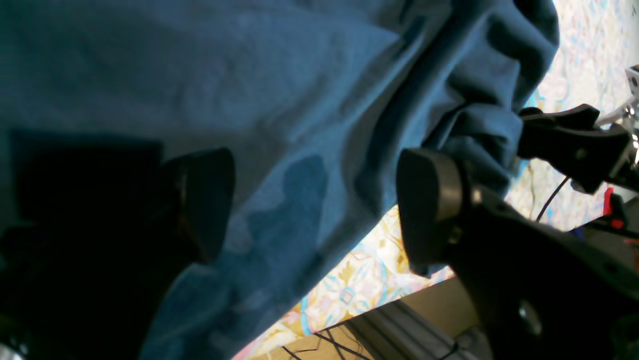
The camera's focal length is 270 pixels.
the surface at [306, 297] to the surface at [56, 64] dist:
19 cm
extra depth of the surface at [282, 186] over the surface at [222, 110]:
3 cm
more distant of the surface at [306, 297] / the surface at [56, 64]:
the surface at [306, 297]
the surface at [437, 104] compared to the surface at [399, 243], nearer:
the surface at [437, 104]
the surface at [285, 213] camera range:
17 cm
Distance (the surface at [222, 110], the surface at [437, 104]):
15 cm
